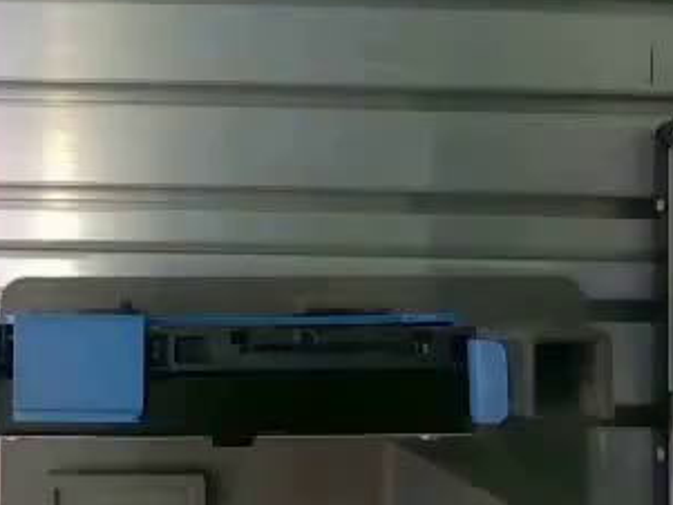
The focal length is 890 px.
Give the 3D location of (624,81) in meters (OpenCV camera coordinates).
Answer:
(0.109, -0.066, 0.367)

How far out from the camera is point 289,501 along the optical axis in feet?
1.06

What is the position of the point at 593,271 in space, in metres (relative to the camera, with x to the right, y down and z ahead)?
(0.096, 0.008, 0.361)

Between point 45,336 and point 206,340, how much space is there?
0.03 metres

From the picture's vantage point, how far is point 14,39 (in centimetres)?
32.8

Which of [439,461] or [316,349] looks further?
[439,461]

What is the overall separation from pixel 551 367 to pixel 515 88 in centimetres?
11.0

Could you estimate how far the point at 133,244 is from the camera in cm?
33.2

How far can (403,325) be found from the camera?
190mm

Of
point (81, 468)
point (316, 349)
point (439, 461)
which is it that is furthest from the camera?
point (439, 461)

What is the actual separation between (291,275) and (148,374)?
0.538 feet

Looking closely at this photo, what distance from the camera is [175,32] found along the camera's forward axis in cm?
33.9

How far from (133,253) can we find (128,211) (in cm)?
1.6

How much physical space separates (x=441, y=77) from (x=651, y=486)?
175 mm

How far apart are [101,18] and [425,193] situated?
141 millimetres

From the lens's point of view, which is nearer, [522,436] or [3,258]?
[3,258]

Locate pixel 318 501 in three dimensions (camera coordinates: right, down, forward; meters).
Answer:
(-0.007, 0.092, 0.327)

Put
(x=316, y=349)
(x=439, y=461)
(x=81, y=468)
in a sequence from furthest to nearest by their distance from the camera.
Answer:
1. (x=439, y=461)
2. (x=81, y=468)
3. (x=316, y=349)

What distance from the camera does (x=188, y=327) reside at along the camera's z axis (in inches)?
7.08

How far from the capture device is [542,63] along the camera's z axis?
1.190 ft

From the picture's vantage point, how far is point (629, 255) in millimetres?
364

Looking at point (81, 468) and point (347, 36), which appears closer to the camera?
point (81, 468)

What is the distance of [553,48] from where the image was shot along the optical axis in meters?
0.36
